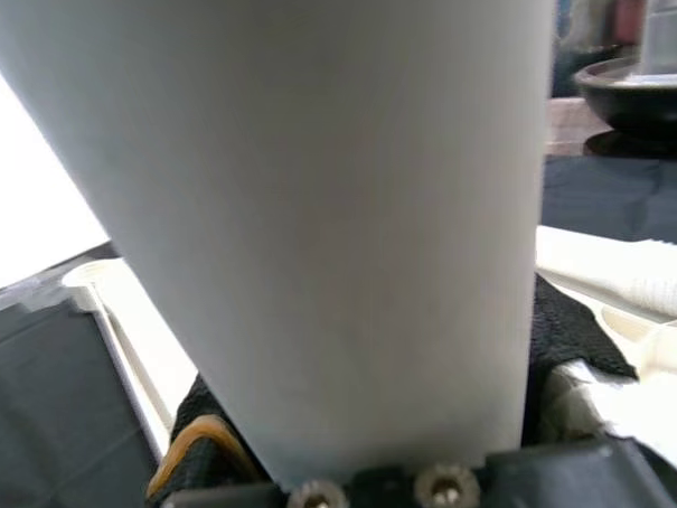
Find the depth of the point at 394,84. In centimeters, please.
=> 4.1cm
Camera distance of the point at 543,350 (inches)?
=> 2.5in
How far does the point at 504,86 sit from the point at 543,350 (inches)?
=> 1.5in
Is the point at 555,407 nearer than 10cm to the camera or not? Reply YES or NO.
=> YES
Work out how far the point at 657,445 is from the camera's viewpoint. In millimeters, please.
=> 63mm
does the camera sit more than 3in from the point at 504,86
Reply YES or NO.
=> NO
